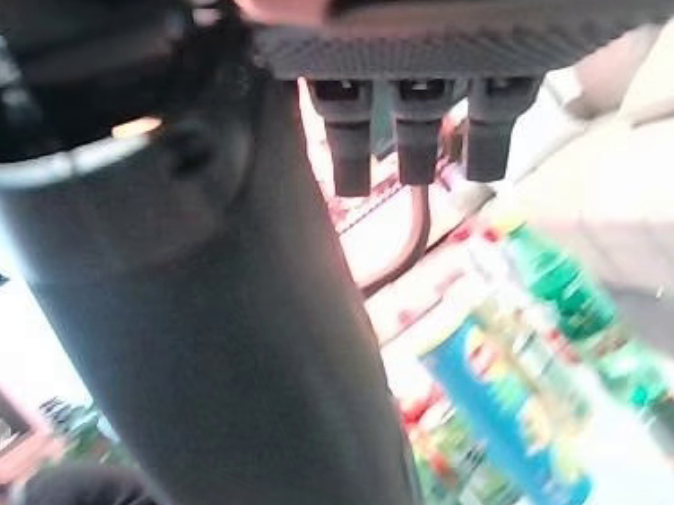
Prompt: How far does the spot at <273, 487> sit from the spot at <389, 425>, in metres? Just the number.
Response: 0.020

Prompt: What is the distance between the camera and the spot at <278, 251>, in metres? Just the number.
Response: 0.061

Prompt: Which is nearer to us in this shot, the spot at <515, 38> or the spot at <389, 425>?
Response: spot at <515, 38>

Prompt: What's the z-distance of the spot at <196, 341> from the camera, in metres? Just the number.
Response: 0.063

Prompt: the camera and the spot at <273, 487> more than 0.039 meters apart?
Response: yes

